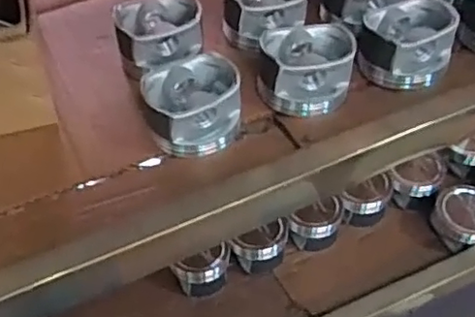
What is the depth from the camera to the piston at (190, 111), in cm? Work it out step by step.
Edge pixels: (200, 53), (199, 157)
Actual size across the view ~ 8.3 cm
Size in pixels = sqrt((200 - 199)**2 + (157 - 53)**2) = 104 px
Focal length ~ 620 px
Distance = focal length * actual size / size in pixels = 620 * 8.3 / 104 = 49.5 cm
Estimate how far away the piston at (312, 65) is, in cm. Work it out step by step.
Edge pixels: (257, 70), (353, 70)
Actual size across the view ~ 8.0 cm
Size in pixels = 353 - 257 = 96 px
Distance = focal length * actual size / size in pixels = 620 * 8.0 / 96 = 51.7 cm
